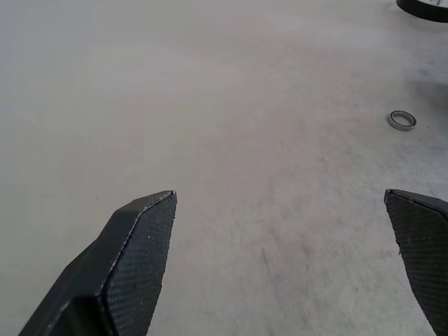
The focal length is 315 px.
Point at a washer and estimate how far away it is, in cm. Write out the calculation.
Pixel: (401, 119)
Opposite edges: (391, 113), (412, 128)
Apparent span = sqrt((412 - 391)**2 + (128 - 113)**2) = 26 px
Physical span ~ 1.8 cm
Distance from the camera = focal length * physical span / apparent span = 315 * 1.8 / 26 = 21.8 cm
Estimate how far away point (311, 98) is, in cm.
23.0
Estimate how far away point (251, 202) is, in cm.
16.7
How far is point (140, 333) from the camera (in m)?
0.07
